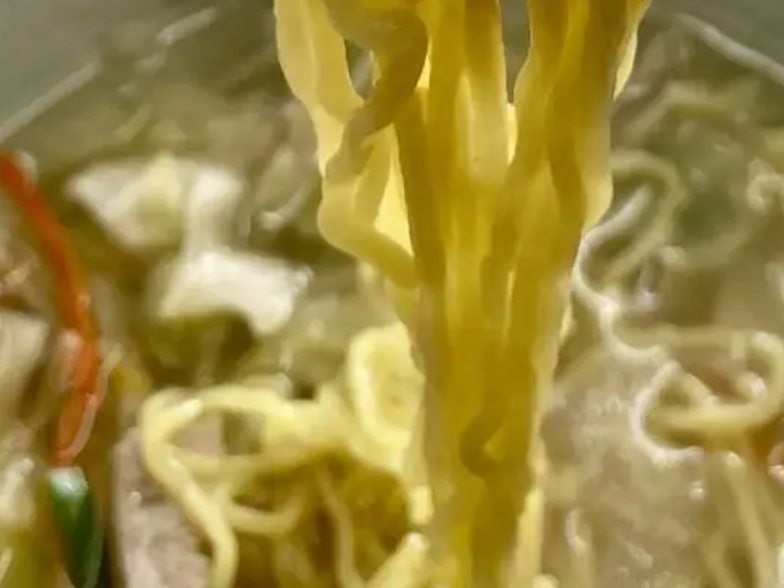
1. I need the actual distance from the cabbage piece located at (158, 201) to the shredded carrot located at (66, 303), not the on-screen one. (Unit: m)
The estimated distance from the shredded carrot located at (66, 303) to the cabbage piece located at (158, 201) is 0.021 meters.
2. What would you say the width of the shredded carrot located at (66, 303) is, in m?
In reality, the shredded carrot located at (66, 303) is 0.005 meters wide.
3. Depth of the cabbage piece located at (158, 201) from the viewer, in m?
From the viewpoint of this photo, the cabbage piece located at (158, 201) is 0.340 meters away.
